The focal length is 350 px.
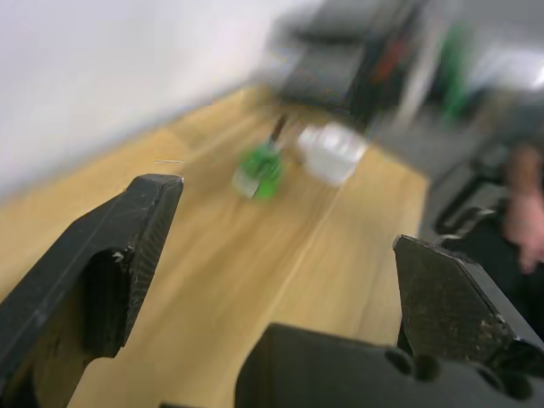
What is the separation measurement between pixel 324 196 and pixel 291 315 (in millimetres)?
151

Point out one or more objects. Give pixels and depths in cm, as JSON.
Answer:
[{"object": "liquid bottle", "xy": [258, 170], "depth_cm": 37.5}]

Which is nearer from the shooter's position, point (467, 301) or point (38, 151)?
point (467, 301)

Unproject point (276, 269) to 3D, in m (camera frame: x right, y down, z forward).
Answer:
(0.003, 0.056, 0.303)

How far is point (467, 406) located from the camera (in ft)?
0.166

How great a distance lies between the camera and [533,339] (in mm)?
66

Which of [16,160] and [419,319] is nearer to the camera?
[419,319]

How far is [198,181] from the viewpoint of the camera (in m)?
0.377

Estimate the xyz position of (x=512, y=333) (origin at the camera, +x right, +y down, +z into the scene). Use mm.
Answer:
(46, 25, 66)

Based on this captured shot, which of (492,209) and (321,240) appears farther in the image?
(492,209)

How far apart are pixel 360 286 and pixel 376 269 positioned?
0.029 meters

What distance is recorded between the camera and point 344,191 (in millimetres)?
398

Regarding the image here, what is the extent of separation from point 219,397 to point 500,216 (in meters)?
0.881

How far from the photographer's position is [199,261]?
300 mm

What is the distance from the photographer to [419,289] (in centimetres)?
9.4

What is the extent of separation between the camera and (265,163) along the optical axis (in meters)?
0.376

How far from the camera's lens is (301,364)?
5.0 cm

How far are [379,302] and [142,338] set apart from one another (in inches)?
7.43
